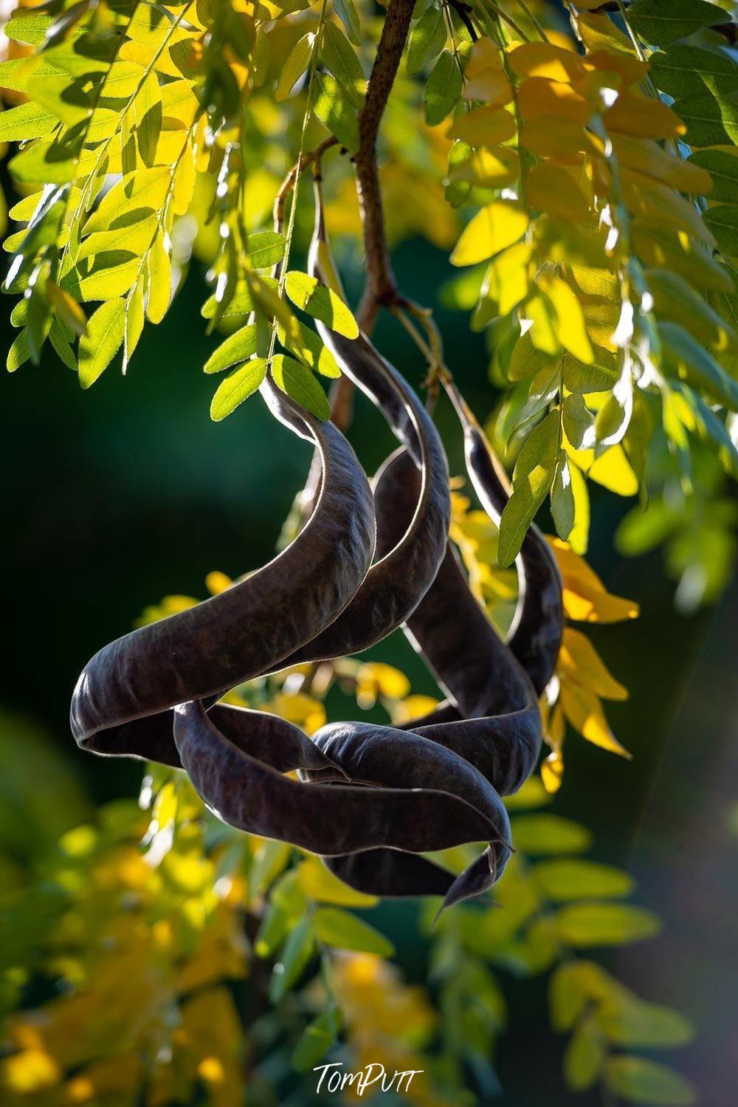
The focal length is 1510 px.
From the camera's viewpoint, the farther of the point at (486, 656) and the yellow leaf at (660, 165) is the point at (486, 656).
The 3D distance between the point at (491, 670) and the green leaf at (529, 487) comes to 6.5 centimeters.
Between the point at (137, 125) and the yellow leaf at (660, 165), the distance is 14.3 centimeters.
